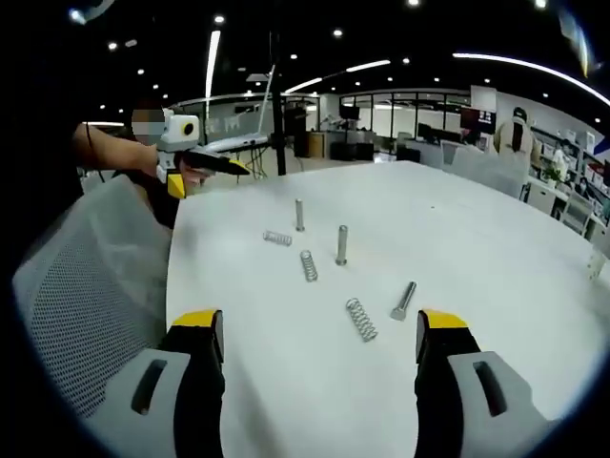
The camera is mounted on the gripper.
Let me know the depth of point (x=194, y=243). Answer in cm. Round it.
33cm or so.
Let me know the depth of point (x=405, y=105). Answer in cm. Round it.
477cm or so.
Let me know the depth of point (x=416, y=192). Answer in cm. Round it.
59cm or so.
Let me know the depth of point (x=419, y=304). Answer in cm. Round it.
20cm or so.
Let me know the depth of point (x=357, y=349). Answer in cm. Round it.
16cm or so.
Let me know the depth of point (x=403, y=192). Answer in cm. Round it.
58cm or so.
